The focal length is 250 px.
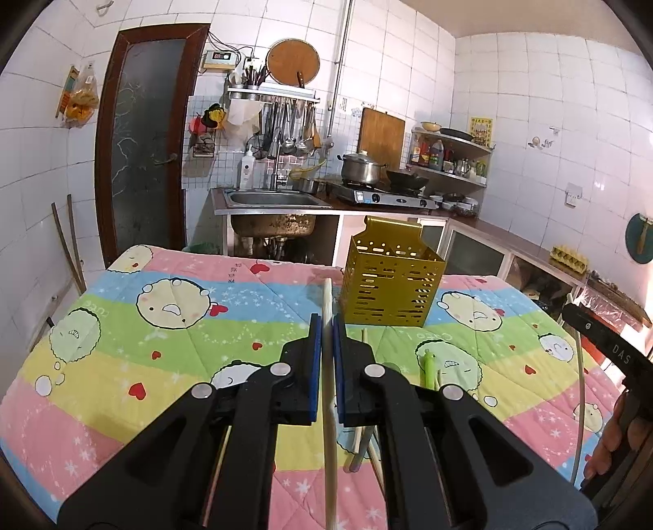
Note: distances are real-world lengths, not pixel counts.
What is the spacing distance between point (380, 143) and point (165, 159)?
5.138ft

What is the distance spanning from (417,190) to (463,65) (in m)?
1.684

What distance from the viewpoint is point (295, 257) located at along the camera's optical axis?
1.654 meters

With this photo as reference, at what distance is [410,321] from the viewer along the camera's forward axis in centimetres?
42.2

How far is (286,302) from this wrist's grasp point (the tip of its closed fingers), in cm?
31.2

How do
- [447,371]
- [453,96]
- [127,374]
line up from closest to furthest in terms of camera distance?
[127,374] → [447,371] → [453,96]

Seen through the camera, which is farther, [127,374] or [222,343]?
[222,343]

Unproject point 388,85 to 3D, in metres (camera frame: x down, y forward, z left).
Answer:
(-1.410, 1.651, -0.504)

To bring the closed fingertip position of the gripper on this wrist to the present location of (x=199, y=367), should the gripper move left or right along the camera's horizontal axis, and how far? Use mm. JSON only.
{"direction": "left", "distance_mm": 160}

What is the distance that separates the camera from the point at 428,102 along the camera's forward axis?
187.9 centimetres

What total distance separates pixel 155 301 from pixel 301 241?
1.283 m

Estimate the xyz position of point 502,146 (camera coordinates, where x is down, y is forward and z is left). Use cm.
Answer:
(-98.7, 163.7, -153.2)

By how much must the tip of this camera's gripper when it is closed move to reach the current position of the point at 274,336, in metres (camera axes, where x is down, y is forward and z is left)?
(0.079, 0.221, 0.077)

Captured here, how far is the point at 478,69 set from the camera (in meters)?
1.598

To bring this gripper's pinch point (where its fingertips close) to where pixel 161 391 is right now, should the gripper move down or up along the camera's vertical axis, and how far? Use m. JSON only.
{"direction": "down", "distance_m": 0.118}

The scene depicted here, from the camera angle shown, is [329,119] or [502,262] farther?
[329,119]

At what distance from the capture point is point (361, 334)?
39.0 centimetres

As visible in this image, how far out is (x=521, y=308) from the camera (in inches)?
19.02

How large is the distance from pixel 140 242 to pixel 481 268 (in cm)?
230.1

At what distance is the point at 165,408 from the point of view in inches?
7.77

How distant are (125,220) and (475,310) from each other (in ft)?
6.072

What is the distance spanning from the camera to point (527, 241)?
1537mm

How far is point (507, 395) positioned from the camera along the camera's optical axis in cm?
26.4

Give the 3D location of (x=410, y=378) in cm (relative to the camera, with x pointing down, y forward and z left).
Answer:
(16.2, 30.3, -11.4)

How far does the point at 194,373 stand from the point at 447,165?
2244mm

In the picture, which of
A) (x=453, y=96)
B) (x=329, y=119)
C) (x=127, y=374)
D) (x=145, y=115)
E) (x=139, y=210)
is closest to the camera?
(x=127, y=374)

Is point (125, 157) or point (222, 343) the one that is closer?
point (222, 343)
